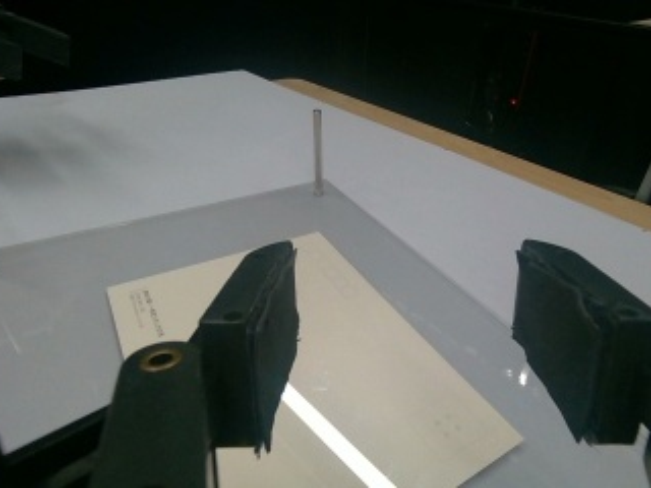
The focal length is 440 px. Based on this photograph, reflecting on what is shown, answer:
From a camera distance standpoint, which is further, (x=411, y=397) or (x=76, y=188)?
(x=76, y=188)

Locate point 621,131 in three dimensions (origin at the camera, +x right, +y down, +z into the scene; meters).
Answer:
(1.115, -0.426, 1.558)

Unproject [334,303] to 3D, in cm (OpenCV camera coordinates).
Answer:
(0.6, 3.4, 24.9)

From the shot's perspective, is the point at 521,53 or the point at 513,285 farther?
the point at 521,53

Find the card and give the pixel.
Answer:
(344,356)

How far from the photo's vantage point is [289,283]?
9.4 centimetres

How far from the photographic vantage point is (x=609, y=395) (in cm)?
6.7

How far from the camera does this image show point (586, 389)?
0.232 ft

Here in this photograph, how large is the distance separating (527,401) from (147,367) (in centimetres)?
18.5

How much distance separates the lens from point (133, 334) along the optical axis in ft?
0.74

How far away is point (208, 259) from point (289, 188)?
11.1 cm

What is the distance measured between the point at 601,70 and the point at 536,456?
173.9 cm

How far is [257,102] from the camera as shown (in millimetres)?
554

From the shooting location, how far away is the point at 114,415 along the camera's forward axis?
0.183 ft

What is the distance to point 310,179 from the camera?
1.254ft

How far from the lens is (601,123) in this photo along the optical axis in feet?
5.15

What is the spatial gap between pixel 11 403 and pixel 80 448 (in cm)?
16.3

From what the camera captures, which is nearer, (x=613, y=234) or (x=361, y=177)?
(x=613, y=234)
